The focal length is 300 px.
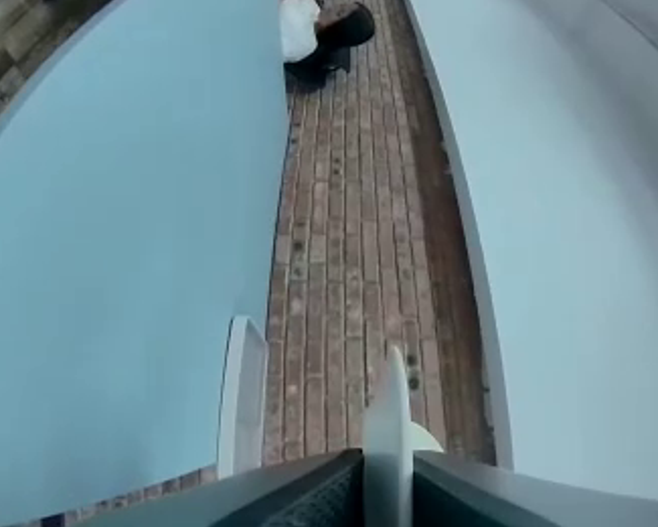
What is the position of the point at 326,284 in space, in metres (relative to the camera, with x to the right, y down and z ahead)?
(-0.007, 0.068, 0.986)

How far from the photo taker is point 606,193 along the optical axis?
1072 mm

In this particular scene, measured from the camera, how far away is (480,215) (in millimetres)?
964

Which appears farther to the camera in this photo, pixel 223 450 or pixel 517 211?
pixel 517 211

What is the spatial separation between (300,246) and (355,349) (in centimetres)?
39.3

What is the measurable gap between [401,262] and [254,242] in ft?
1.669

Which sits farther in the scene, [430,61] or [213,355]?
[430,61]

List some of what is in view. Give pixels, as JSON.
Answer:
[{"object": "plate", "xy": [385, 453]}]

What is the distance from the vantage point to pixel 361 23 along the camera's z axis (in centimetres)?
118.4

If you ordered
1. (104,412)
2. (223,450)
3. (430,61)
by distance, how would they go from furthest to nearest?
(430,61) > (223,450) > (104,412)

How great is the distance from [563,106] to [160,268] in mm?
2032

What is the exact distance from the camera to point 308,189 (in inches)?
45.58

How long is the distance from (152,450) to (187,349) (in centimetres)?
14.5

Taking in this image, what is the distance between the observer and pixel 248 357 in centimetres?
60.7

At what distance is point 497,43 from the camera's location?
64.55 inches

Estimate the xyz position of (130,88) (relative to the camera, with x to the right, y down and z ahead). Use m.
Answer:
(-0.188, -0.166, 0.252)

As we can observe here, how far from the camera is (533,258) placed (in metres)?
0.896

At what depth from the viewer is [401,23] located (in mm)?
1924
